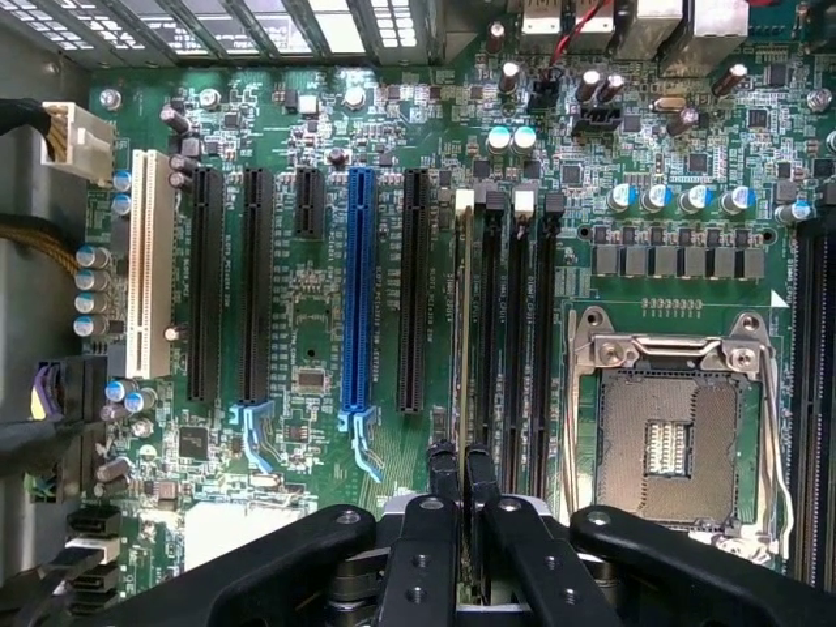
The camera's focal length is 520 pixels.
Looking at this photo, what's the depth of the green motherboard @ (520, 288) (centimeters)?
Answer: 19 cm
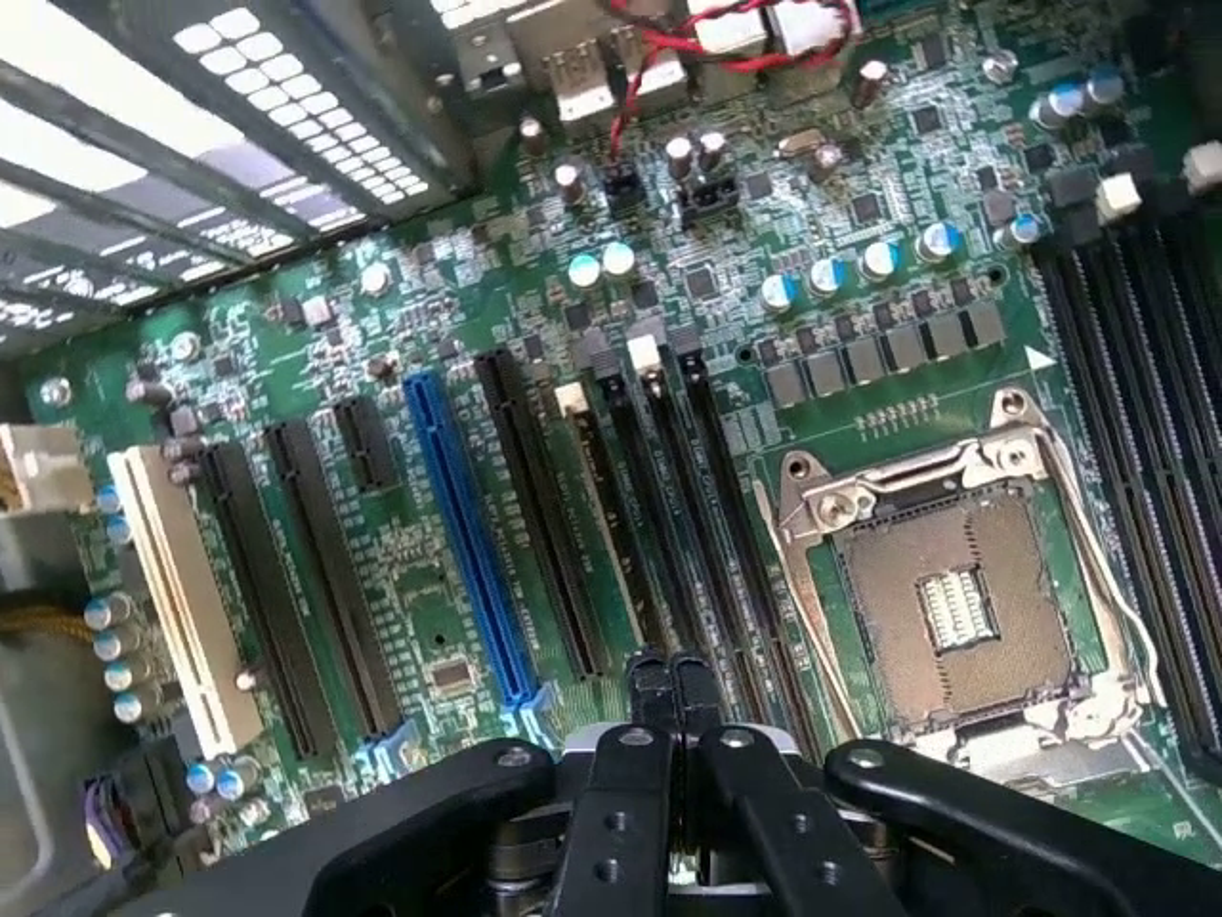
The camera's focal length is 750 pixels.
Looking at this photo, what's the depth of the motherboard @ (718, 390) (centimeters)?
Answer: 20 cm
